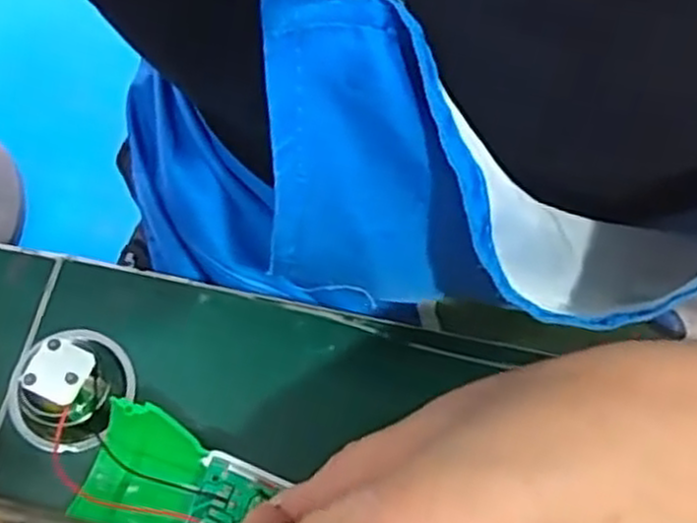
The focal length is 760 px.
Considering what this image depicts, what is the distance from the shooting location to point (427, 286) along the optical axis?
0.223 metres

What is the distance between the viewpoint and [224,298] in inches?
10.85

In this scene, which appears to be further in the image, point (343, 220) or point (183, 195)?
point (183, 195)

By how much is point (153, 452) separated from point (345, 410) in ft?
0.220

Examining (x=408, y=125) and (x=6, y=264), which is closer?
(x=408, y=125)

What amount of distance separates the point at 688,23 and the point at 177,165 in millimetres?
234

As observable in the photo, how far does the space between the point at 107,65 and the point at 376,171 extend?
0.972 metres

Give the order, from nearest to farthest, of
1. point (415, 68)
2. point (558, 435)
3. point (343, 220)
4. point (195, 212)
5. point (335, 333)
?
point (558, 435) < point (415, 68) < point (343, 220) < point (335, 333) < point (195, 212)

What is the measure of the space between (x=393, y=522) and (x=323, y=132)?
8.9 centimetres

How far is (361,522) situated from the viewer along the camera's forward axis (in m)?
0.140

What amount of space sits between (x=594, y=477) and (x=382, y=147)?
84 millimetres

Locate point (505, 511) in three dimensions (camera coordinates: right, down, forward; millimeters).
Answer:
(29, 46, 140)

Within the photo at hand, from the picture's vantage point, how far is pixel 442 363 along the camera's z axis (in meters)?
0.268

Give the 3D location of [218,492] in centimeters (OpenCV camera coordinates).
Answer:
(-3.9, 6.9, 21.7)

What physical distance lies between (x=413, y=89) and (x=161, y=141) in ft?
0.683

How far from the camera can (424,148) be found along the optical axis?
17.8 centimetres

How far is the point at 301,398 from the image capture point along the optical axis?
262 mm

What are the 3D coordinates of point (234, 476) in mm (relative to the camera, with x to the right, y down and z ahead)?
(-34, 64, 220)

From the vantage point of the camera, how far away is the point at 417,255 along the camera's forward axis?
211mm

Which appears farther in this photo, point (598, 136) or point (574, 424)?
point (598, 136)

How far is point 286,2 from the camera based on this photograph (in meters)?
0.160

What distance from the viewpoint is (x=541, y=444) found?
145 millimetres

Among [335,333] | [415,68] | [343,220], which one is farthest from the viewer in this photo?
[335,333]
